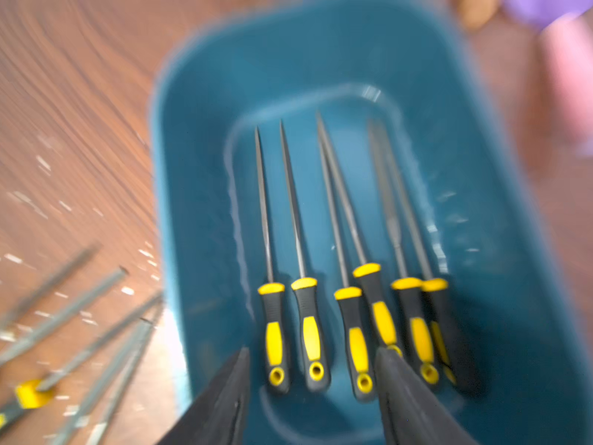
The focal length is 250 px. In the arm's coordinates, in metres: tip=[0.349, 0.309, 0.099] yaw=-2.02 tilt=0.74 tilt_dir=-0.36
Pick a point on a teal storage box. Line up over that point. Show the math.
Teal storage box: pixel (354, 59)
Spot straight below the gripper: (312, 341)
Gap right in the image ≈ 0.028 m
Gap up in the image ≈ 0.166 m
Image right, in the arm's axes = (cos(yaw), sin(yaw)) = (cos(-2.02), sin(-2.02)) = (-0.434, -0.901)
Image up, in the arm's axes = (-sin(yaw), cos(yaw)) = (0.901, -0.434)
Move = gap right × image right + gap up × image up = 0.028 × (-0.434, -0.901) + 0.166 × (0.901, -0.434) = (0.137, -0.097) m
Goal = tip + move = (0.349, 0.309) + (0.137, -0.097) = (0.486, 0.212) m
Length of the move = √(0.137² + (-0.097)²) = 0.168 m
Lined up already (within 0.02 m)? 0.168 ≥ 0.02, so no
